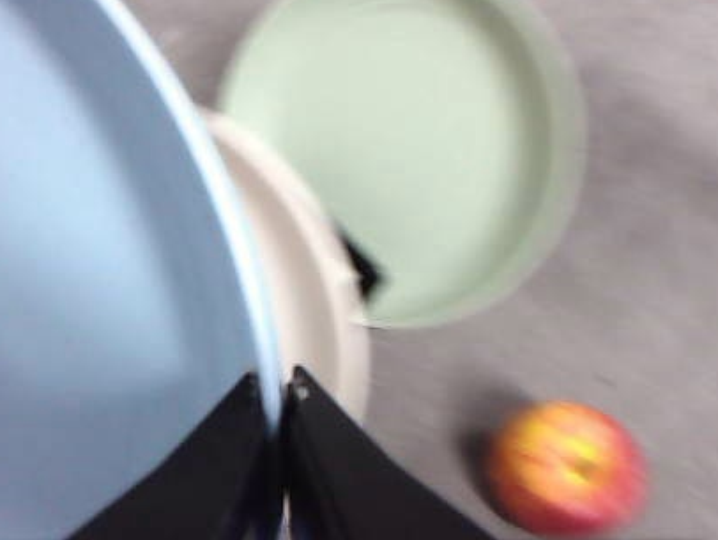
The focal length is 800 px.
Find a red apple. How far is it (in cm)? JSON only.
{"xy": [568, 468], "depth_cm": 40.1}
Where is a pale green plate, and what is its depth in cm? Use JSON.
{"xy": [407, 80], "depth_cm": 42.5}
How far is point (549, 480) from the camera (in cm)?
40.2
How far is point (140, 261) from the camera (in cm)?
14.6
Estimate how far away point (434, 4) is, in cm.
40.7
